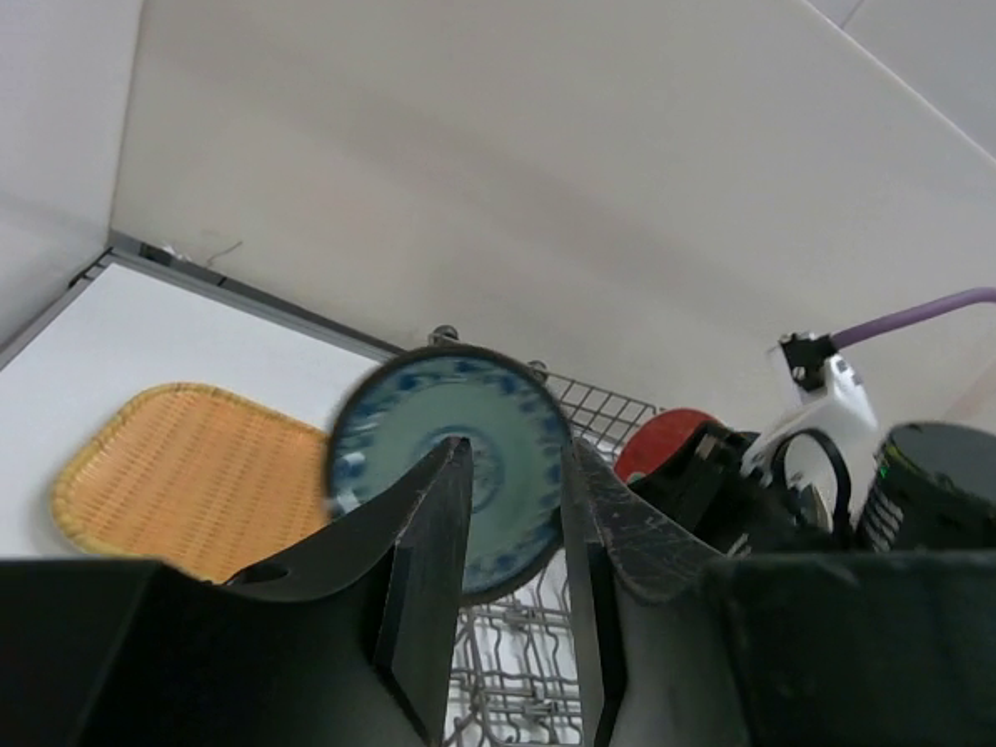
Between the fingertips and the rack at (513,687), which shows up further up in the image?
the fingertips

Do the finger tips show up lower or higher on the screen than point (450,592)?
higher

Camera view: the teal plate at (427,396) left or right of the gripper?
left

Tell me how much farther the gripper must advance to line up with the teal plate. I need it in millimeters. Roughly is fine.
approximately 149 millimeters

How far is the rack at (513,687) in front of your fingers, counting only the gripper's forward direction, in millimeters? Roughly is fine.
approximately 52 millimeters

